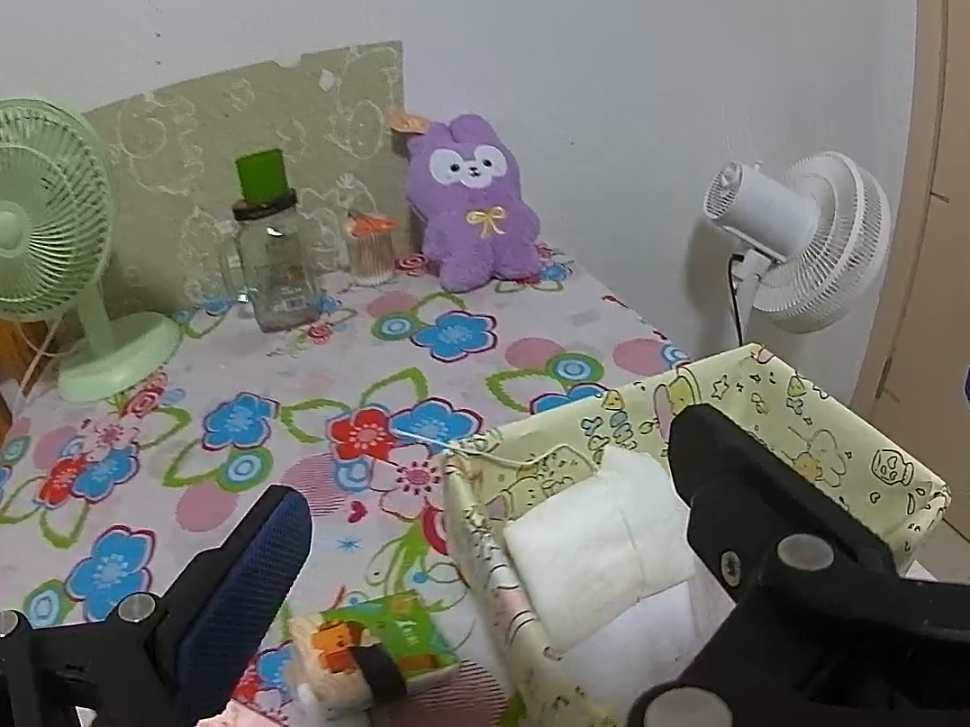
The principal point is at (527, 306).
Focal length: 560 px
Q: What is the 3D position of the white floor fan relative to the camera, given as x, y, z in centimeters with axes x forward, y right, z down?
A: 74.2, 38.5, -13.0
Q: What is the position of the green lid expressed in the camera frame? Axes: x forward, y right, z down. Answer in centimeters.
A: 49.5, -27.8, -15.6
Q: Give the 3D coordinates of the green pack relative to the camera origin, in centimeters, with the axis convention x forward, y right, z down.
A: 23.3, -6.8, 14.6
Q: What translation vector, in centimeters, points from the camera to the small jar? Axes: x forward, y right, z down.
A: 62.3, -19.6, -9.8
